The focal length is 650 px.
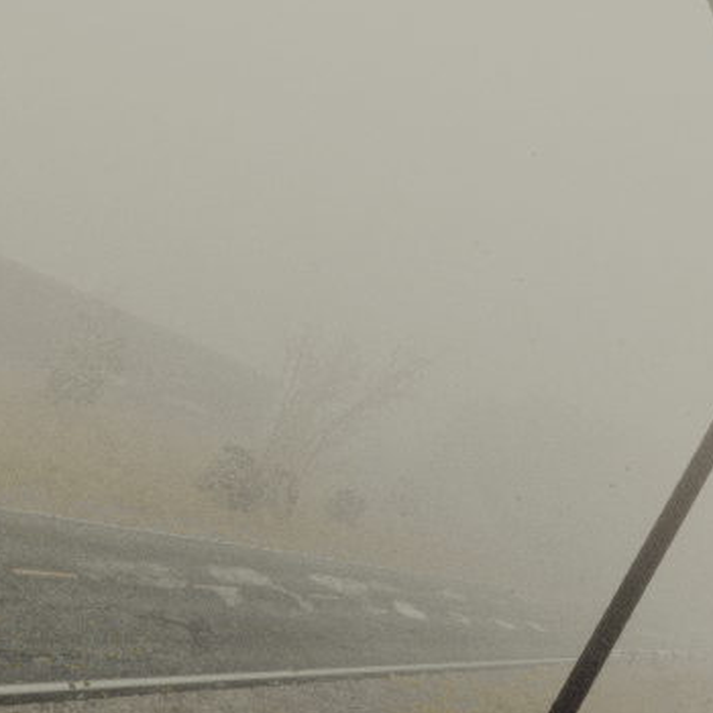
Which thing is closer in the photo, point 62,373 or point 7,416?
point 7,416

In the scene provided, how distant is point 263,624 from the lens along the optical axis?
17.0 m

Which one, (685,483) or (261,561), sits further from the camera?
(261,561)

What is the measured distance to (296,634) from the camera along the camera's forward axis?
57.2 feet

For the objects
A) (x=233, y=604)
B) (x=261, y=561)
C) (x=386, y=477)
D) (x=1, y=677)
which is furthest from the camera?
(x=386, y=477)

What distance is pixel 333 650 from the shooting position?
57.9ft

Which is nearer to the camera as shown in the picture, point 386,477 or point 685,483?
point 685,483

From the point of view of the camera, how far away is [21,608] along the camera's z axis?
12.1 m

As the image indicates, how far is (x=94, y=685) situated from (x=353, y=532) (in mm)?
23455

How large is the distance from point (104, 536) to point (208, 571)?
3.17m

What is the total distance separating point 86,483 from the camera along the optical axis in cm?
2120

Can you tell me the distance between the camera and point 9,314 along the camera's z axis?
34224 mm

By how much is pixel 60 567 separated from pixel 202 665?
4052 millimetres

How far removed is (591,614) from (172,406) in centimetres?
3295

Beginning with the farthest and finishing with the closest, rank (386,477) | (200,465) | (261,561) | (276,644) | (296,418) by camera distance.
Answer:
(386,477) > (200,465) > (296,418) > (261,561) > (276,644)

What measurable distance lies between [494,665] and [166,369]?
25681mm

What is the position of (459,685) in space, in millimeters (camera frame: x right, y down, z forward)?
(3163, 10354, 20368)
